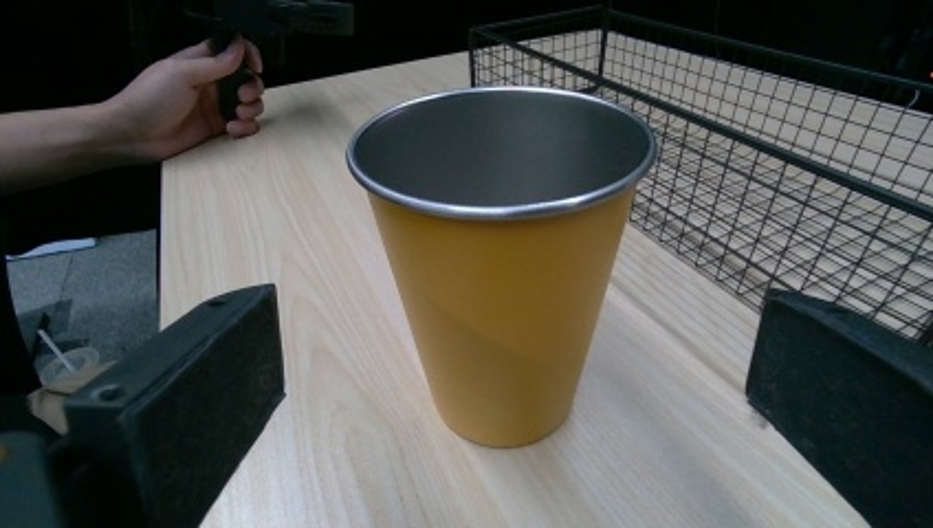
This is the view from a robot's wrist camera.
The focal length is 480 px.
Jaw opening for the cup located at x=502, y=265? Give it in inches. 2.8 inches
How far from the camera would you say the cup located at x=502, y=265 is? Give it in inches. 4.6 inches
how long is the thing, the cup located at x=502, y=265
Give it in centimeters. 10.7 centimeters
